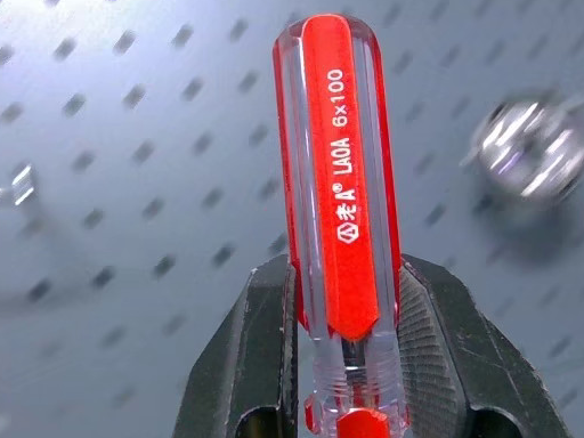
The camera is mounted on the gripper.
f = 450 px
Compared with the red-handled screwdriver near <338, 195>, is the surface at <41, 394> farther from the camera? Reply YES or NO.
YES
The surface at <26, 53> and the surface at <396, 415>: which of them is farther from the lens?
surface at <26, 53>
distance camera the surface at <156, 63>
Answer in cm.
20.0
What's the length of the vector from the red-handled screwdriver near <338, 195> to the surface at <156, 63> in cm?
14.6
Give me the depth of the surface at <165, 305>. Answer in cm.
19.0
